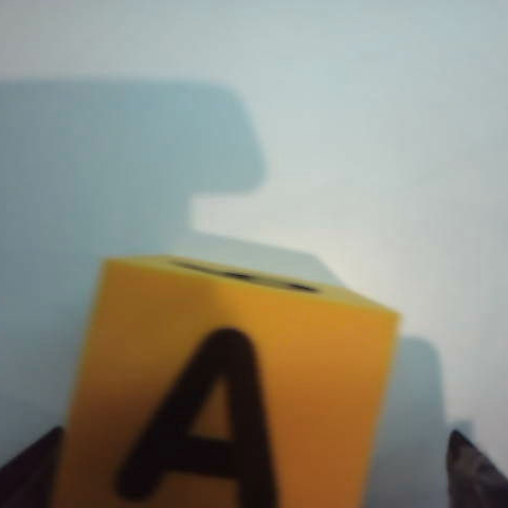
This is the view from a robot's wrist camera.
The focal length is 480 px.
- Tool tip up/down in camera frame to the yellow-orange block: Up
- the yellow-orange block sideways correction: 0.1 inches left
